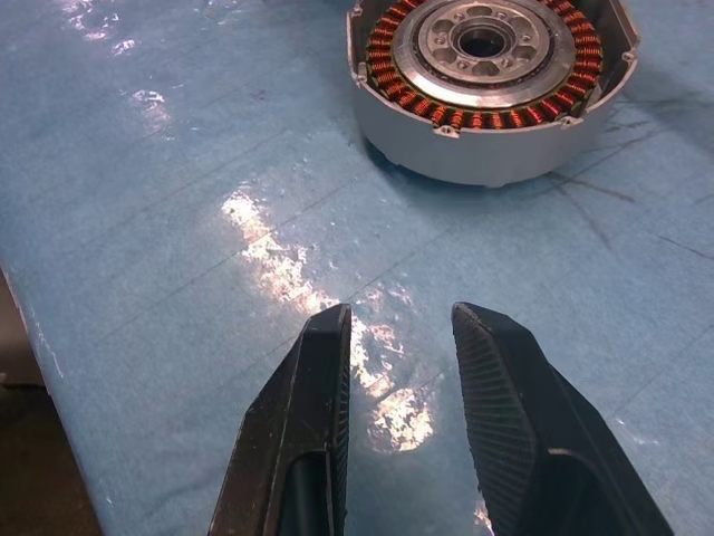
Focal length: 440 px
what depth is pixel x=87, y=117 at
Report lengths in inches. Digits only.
7.4
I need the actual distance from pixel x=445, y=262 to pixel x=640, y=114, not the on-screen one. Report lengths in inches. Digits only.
4.0
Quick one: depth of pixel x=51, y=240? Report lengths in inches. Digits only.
6.4
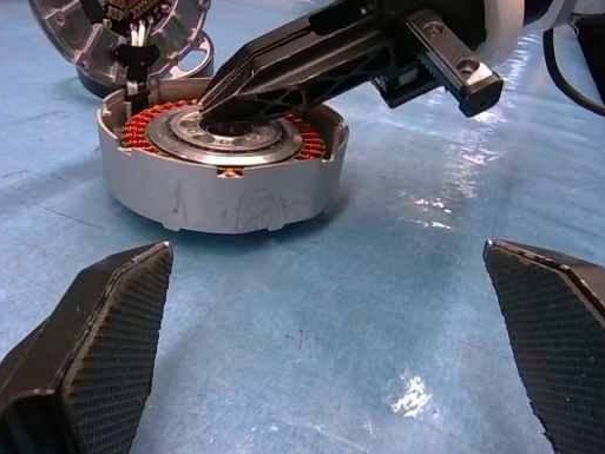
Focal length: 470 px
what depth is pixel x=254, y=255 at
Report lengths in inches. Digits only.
6.4
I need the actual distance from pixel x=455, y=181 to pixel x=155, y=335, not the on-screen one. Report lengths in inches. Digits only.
7.2
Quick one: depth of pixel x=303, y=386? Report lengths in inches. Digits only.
4.7
